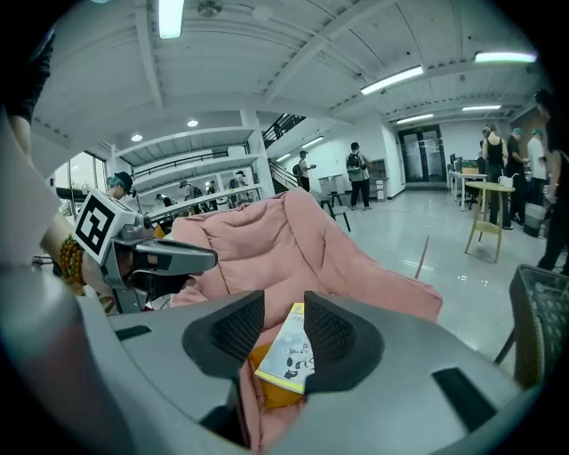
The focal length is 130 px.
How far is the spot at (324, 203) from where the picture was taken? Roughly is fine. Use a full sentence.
The spot at (324, 203) lies at roughly 186 cm from the camera.
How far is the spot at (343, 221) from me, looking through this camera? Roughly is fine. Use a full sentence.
Seen from the camera, the spot at (343, 221) lies at a depth of 263 cm.
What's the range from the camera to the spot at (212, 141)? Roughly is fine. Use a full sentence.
The range from the camera to the spot at (212, 141) is 171 cm.
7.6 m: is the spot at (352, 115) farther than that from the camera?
No.
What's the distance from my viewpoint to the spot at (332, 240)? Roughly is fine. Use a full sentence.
The estimated depth of the spot at (332, 240) from the camera is 49 cm.
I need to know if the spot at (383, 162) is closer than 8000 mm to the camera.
Yes.
